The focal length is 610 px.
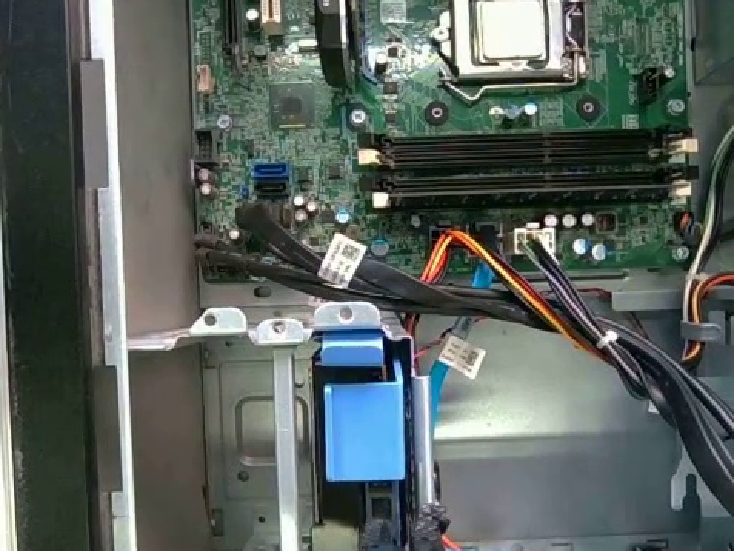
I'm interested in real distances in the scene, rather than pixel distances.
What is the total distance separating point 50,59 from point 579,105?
242mm

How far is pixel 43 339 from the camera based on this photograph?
0.471 ft

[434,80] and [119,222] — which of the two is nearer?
[119,222]

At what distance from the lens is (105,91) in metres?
0.153

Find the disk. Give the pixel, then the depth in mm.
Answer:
(362, 416), 159 mm

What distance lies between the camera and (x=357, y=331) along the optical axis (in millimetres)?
161

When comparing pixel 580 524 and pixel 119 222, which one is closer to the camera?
pixel 119 222

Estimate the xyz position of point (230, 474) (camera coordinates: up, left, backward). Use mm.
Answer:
(-104, 71, -311)

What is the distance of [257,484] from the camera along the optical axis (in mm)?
311

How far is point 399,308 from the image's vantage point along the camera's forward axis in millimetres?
242

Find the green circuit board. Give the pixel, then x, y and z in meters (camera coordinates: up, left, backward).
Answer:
[488, 117], at (0.078, -0.060, -0.305)

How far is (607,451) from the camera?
317mm

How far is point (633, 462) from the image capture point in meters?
0.316

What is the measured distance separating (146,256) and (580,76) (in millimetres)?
223

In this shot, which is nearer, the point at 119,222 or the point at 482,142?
the point at 119,222

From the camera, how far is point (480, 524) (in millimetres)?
315

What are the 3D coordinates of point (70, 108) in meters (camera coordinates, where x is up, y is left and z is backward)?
(0.040, 0.071, -0.146)

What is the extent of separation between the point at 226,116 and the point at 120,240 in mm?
166

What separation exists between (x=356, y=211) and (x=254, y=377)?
0.101m
